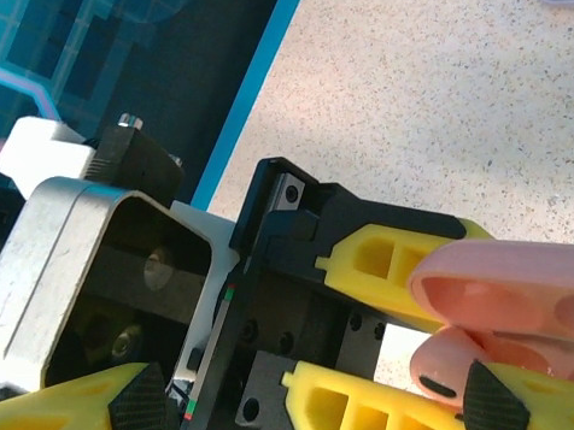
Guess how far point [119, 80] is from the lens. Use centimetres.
Roughly 65.9 centimetres

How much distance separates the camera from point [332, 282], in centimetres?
Roughly 12.5 centimetres

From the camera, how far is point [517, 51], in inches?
Roughly 15.8 inches

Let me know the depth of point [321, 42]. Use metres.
Roughly 0.615 metres

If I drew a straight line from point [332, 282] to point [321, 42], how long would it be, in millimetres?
Roughly 549 millimetres

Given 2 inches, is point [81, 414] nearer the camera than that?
No

